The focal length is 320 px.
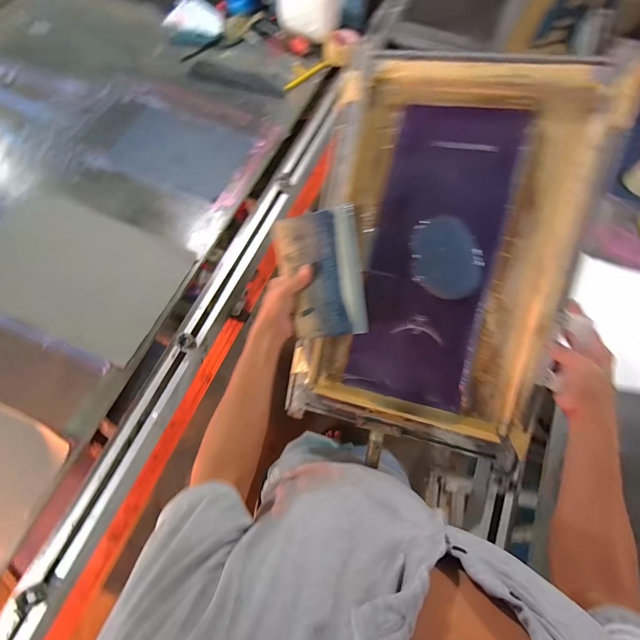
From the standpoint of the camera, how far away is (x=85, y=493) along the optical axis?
0.57 m

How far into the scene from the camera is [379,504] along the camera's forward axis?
0.33 metres

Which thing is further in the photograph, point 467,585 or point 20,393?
point 20,393

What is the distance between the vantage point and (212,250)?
848 mm

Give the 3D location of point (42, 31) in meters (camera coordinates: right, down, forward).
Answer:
(-0.882, -0.911, 1.044)

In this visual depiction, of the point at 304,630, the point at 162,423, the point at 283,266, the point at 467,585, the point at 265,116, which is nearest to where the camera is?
the point at 304,630

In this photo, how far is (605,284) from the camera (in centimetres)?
81.4

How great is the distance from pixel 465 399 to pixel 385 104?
1.751ft

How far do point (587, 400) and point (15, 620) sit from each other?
940 mm

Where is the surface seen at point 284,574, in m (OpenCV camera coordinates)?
(-0.025, 0.174, 0.209)

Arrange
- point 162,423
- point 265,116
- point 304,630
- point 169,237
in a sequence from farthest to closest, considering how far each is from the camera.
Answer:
point 265,116 > point 169,237 > point 162,423 > point 304,630

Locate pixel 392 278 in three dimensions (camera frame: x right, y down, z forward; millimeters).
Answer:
(130, -74, 581)

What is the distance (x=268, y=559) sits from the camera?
22.0 cm

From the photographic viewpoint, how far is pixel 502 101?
1.721 feet

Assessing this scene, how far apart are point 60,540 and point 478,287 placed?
0.85 m

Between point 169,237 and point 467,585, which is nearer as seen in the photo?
point 467,585

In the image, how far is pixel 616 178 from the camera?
94.9 centimetres

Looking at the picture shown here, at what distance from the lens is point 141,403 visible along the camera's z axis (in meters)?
0.66

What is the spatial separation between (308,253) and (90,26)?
1260 mm

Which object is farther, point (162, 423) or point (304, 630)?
point (162, 423)

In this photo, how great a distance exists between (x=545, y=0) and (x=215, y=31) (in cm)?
181.2

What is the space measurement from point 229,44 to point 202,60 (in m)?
0.12

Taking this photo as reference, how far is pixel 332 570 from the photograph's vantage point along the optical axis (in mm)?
213
